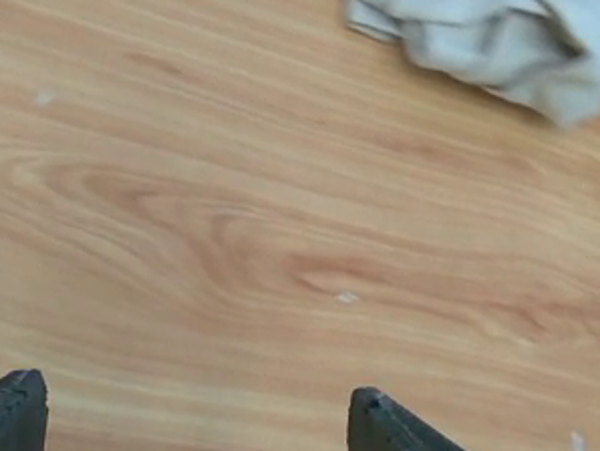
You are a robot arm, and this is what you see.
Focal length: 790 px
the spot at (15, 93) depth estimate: 0.33 m
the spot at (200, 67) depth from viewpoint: 0.38 m
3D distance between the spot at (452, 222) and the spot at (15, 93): 0.23 m
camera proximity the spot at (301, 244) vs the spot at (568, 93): The spot at (301, 244)
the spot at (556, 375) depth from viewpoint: 0.43 m
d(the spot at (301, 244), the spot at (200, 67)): 0.10 m
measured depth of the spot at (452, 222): 0.43 m
